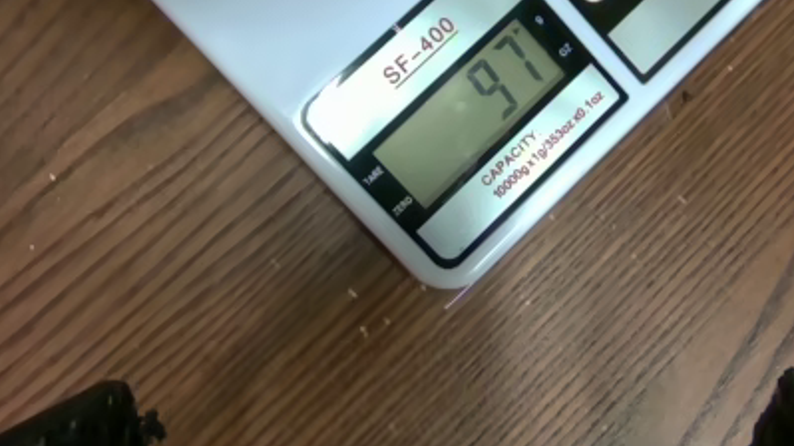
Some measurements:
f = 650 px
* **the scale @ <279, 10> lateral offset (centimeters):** left: 4.5
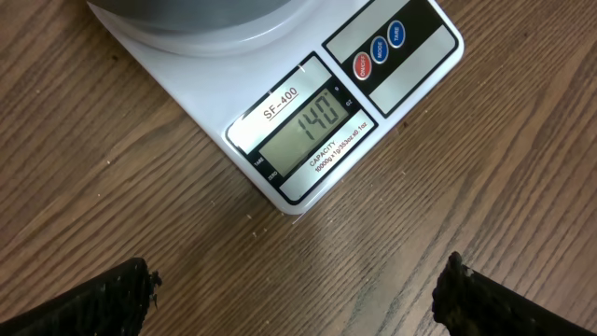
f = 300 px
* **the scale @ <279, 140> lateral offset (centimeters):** left: 1.1
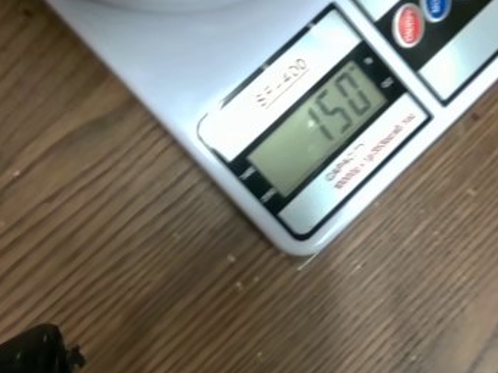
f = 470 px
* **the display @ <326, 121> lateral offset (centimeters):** right: 1.0
